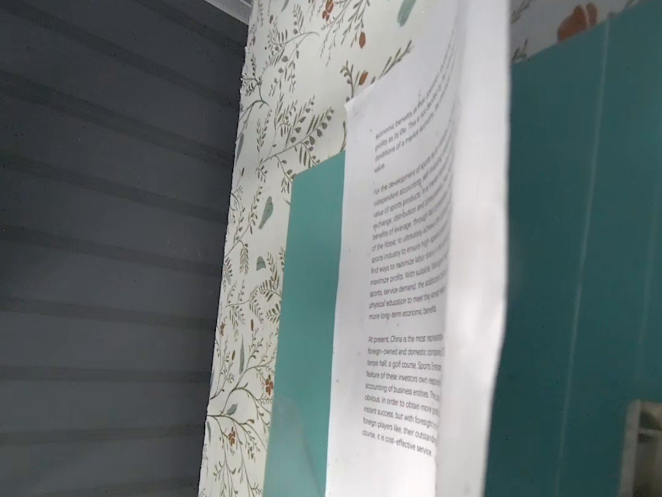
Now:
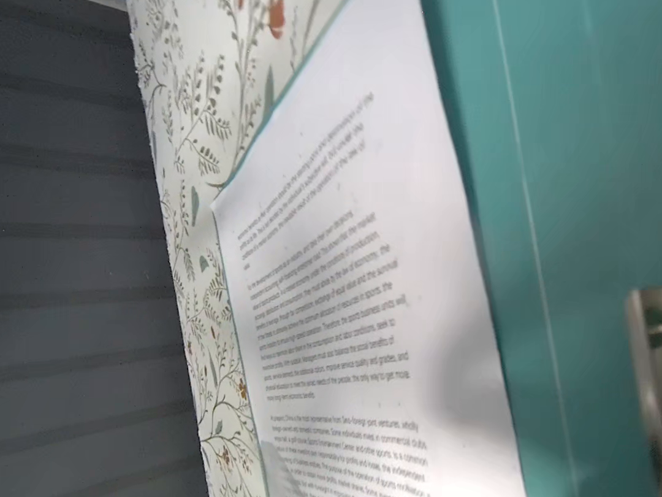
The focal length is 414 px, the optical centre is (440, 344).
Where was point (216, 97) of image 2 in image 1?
[316, 137]
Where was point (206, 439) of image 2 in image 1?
[215, 415]
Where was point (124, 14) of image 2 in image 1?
[244, 27]
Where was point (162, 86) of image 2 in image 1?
[264, 103]
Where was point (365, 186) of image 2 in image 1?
[438, 258]
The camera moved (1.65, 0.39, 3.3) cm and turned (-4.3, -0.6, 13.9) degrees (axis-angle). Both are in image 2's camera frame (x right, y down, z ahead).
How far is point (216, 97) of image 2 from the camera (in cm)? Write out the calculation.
Match in image 1: (316, 137)
Lens distortion: small, but non-square pixels can throw off triangulation
Estimated depth: about 24.1 cm
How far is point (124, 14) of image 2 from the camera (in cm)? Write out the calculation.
Match in image 1: (244, 27)
Lens distortion: small, but non-square pixels can throw off triangulation
Estimated depth: about 40.8 cm
